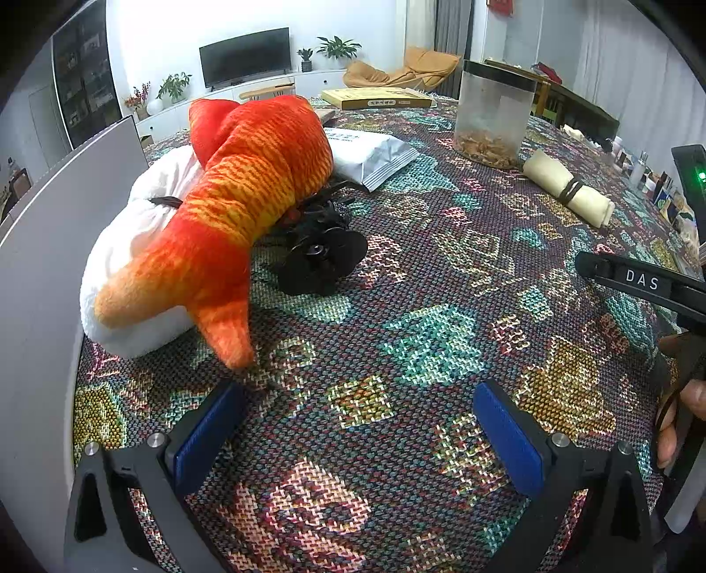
In the actual world, the cream roll at pixel (569, 194) is how far from pixel (339, 272)? Tell me briefly.
Answer: They're about 25.1 centimeters apart.
Give me the depth of the orange plush fish at pixel (238, 212). Tell me briefly.
Answer: Its depth is about 9.8 centimeters.
What's the camera depth reading for pixel (339, 272)? Tell me briefly.
Answer: 13.5 centimeters.
